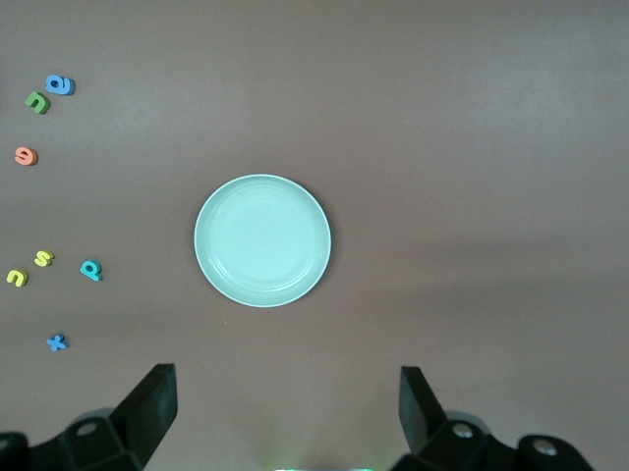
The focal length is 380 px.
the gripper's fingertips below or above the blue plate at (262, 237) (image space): Below
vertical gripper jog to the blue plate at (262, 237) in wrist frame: Up: 0.01 metres
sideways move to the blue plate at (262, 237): Left: 0.07 metres
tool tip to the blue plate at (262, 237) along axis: 0.42 metres
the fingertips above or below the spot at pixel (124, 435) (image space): Above
